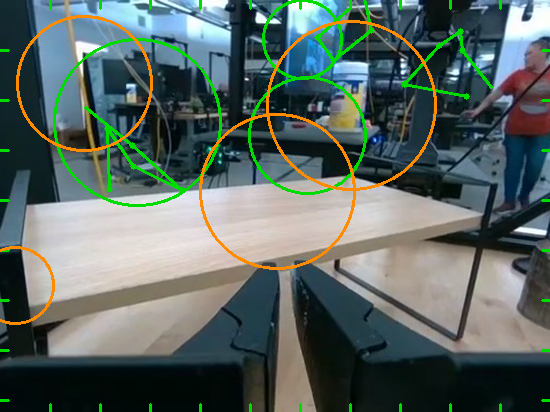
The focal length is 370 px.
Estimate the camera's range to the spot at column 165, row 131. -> I'd estimate 5.00 m.
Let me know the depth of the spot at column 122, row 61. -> The camera is 4.63 m from the spot at column 122, row 61.
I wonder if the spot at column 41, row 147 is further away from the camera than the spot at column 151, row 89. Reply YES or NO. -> NO
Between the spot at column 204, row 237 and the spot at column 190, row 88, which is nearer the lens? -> I'd say the spot at column 204, row 237.
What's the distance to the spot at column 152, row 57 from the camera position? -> That's 4.83 m.
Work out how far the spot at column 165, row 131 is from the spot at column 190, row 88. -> 0.68 m or so.
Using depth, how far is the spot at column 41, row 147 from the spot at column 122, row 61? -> I'd say 2.62 m.
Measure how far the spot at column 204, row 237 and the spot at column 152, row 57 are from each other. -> roughly 5.21 m
